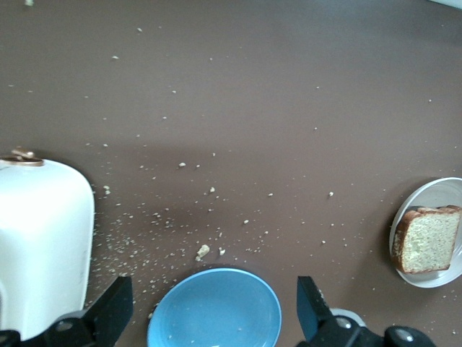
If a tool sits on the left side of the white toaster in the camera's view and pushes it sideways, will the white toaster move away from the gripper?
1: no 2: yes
1: no

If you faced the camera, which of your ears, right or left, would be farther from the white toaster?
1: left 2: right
1: left

